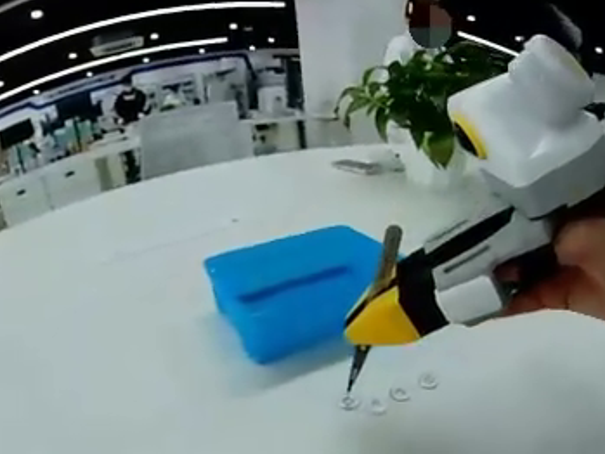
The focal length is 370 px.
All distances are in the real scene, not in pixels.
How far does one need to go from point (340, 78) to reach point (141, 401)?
3.324 meters

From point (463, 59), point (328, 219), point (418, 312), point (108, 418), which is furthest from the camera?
point (463, 59)

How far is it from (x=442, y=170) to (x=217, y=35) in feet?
17.220

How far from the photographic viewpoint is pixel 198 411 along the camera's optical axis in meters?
0.237

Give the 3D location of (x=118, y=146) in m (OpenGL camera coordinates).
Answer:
(-1.309, 0.673, -2.445)

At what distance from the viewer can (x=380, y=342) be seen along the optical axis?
199 mm

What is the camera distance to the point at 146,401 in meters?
0.246

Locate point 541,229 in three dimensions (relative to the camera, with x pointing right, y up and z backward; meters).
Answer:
(0.110, 0.007, -0.145)

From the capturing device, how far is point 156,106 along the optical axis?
4.924 m

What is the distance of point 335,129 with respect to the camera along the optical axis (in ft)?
11.239

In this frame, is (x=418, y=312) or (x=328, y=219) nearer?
(x=418, y=312)

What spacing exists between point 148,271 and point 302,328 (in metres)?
0.274

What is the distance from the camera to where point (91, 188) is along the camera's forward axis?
7.579 feet

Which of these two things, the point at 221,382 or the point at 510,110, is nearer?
the point at 510,110

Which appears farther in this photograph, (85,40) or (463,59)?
(85,40)

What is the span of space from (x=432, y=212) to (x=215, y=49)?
5354 mm

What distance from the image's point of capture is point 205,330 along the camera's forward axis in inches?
13.17

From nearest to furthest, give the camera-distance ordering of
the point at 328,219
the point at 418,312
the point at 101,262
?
the point at 418,312 → the point at 101,262 → the point at 328,219

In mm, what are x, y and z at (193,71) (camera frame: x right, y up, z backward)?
(-1515, 2432, -5031)

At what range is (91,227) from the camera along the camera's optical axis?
26.86 inches

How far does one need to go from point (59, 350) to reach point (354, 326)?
1.018 feet

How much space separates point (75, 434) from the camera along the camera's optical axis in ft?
0.688

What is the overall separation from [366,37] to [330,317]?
10.165 ft
